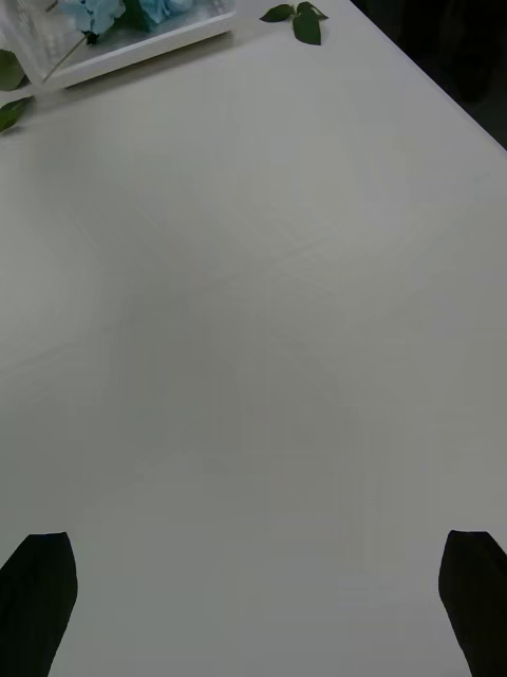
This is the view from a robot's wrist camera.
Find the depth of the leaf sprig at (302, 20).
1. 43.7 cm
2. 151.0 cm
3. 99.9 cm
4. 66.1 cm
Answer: 4
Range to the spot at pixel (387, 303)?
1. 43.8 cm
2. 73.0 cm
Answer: 1
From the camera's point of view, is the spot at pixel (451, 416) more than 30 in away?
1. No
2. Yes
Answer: 1
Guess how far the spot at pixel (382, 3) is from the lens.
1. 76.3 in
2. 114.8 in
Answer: 1
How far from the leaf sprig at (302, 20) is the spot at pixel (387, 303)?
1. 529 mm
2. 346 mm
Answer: 1
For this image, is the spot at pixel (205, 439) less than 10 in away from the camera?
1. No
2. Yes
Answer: 1
